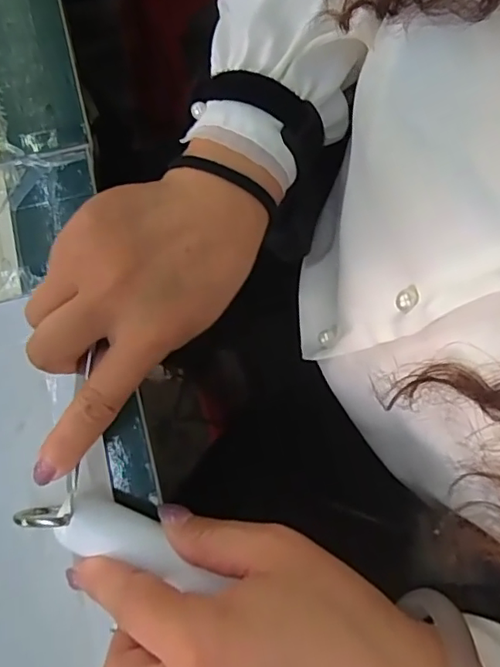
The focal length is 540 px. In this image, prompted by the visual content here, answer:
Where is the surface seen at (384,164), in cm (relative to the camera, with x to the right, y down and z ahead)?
(5.6, -7.3, 22.4)

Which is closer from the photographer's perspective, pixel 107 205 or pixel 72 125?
pixel 107 205

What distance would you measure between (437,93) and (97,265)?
151 mm

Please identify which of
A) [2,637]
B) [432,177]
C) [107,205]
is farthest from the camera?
[2,637]

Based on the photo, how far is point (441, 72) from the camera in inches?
7.81

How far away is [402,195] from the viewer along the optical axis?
0.731 ft

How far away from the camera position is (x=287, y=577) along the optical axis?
227 millimetres

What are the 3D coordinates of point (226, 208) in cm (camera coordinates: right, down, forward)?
(-1.2, -6.1, 25.0)

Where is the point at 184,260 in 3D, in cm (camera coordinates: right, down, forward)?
(-2.9, -3.4, 23.2)

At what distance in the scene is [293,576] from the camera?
0.227 m

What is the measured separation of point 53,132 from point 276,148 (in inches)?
5.44

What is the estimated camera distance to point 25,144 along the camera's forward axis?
29.6cm

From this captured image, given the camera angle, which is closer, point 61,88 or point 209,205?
point 209,205

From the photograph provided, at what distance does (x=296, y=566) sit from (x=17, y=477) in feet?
0.472

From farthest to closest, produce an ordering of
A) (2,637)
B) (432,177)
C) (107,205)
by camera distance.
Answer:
(2,637) > (107,205) > (432,177)

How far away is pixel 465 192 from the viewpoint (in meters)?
0.202

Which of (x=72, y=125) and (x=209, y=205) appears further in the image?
(x=72, y=125)

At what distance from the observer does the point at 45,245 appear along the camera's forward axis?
0.293 m

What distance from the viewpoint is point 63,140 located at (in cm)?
29.8

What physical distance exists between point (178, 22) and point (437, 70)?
0.614 m

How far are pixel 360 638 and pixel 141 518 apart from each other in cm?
10.9

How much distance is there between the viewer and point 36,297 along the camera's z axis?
0.783 ft

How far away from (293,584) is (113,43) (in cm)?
109.0
